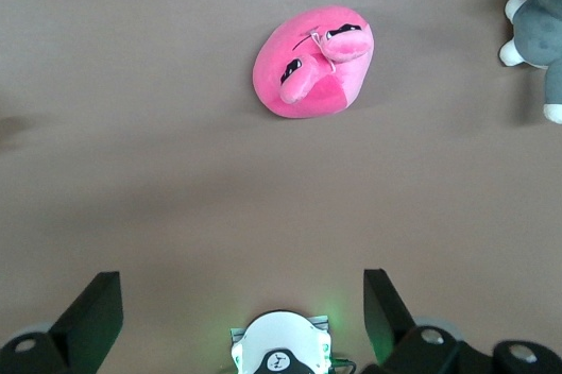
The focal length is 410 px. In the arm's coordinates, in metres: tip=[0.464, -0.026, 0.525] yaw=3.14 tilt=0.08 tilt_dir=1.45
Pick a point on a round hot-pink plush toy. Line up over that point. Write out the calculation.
Round hot-pink plush toy: pixel (311, 66)
Spot straight below the gripper: (263, 104)
Offset right in the image ≈ 0.061 m
Offset up in the image ≈ 0.064 m
Image right, in the arm's axes = (cos(yaw), sin(yaw)) = (cos(3.14), sin(3.14)) = (-1.000, 0.002)
Image up, in the arm's axes = (-sin(yaw), cos(yaw)) = (-0.002, -1.000)
Move = offset right × image right + offset up × image up = 0.061 × (-1.000, 0.002) + 0.064 × (-0.002, -1.000) = (-0.061, -0.064) m
Goal = tip + move = (0.464, -0.026) + (-0.061, -0.064) = (0.403, -0.090) m
Distance to move = √((-0.061)² + (-0.064)²) = 0.088 m
Lined up before moving (within 0.02 m)? 0.088 ≥ 0.02, so no
